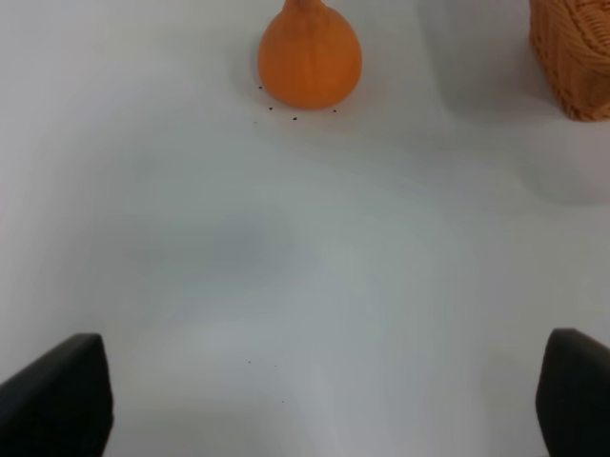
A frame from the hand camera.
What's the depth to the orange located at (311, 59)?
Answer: ~43.5 centimeters.
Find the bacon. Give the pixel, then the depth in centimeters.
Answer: Not in this picture.
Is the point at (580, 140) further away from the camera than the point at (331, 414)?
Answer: Yes.
